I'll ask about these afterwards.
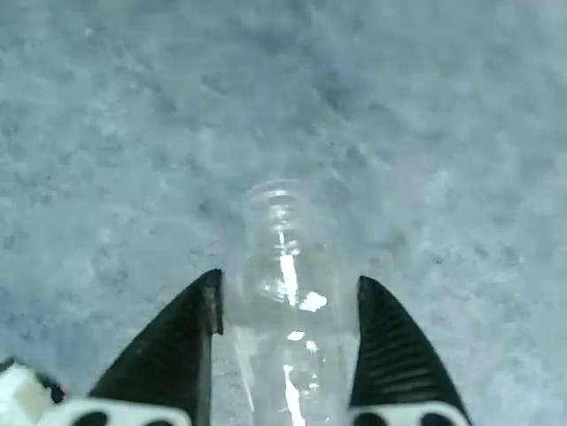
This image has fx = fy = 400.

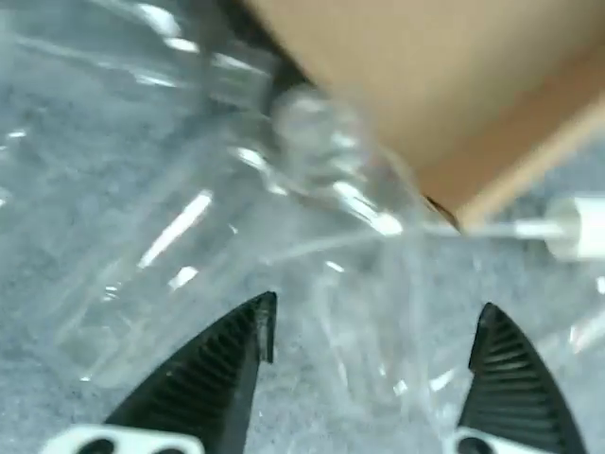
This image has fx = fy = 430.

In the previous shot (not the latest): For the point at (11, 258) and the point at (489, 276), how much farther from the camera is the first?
0.023 metres.
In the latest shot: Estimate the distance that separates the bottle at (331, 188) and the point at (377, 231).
That's roughly 0.024 metres.
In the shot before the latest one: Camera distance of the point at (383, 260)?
0.134 metres or so.
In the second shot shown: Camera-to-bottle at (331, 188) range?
I'd estimate 0.157 metres.
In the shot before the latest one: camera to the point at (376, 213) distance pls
Close to 0.126 metres.
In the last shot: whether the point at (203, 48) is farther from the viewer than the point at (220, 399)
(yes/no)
Yes
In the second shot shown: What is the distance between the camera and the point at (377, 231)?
It's roughly 0.161 metres from the lens.
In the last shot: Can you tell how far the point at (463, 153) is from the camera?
Estimated at 0.149 metres.
